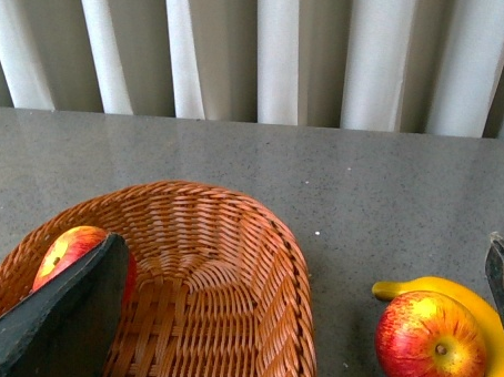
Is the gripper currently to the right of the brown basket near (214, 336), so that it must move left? yes
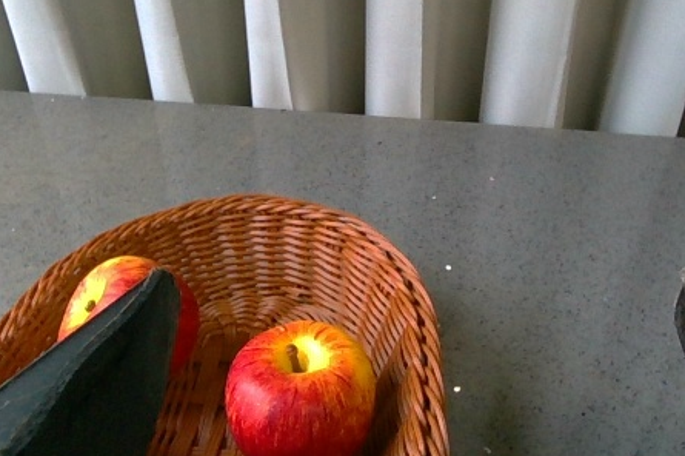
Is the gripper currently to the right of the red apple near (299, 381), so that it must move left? yes
